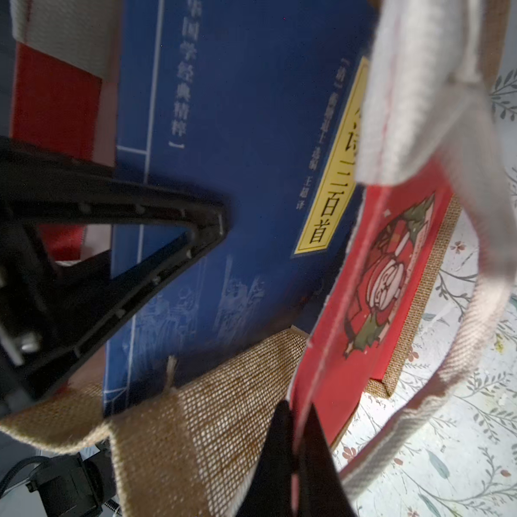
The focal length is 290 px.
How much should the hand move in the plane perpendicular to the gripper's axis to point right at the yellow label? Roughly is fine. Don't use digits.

Right by two centimetres, up by five centimetres

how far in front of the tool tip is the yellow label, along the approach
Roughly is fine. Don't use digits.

Ten centimetres

